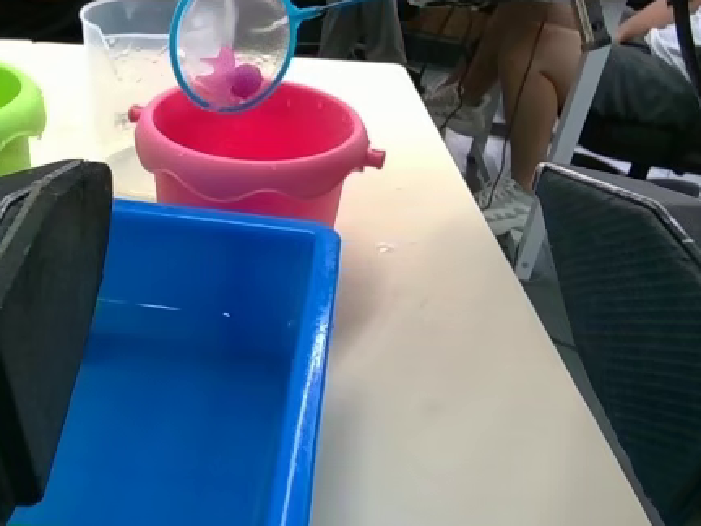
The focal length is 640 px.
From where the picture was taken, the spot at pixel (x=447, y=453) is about 28 centimetres away.
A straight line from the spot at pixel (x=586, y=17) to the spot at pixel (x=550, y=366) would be 18 centimetres long.
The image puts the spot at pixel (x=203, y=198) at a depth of 28 centimetres.
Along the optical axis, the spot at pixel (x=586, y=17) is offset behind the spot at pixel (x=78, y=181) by 25 centimetres.
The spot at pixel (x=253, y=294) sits 28 centimetres from the camera.
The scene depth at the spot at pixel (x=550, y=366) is 34 centimetres.
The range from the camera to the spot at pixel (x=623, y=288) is 8 centimetres.
